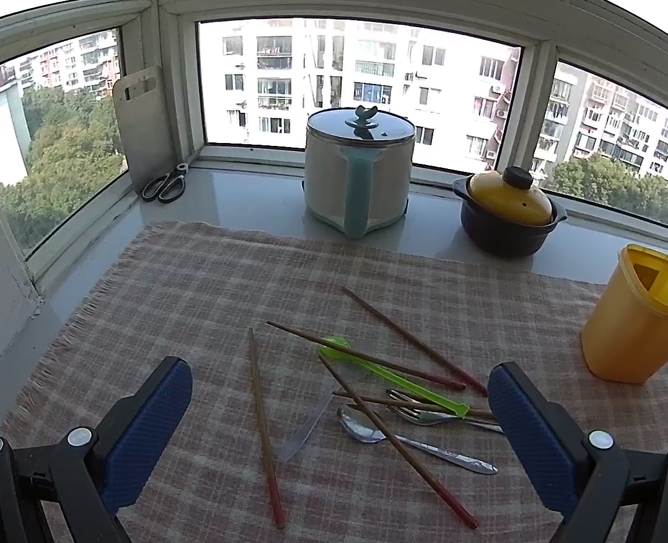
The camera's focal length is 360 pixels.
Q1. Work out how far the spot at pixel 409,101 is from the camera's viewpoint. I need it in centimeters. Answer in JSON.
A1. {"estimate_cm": 60.6}

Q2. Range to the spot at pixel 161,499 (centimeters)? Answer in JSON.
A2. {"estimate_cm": 23.9}

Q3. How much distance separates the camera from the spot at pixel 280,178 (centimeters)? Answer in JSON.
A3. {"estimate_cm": 67.2}

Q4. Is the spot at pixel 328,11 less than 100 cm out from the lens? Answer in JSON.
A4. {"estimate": true}

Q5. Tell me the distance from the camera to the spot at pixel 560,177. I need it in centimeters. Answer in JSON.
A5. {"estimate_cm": 62.7}

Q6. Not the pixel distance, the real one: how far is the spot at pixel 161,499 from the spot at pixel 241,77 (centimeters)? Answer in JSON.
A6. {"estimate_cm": 71.0}

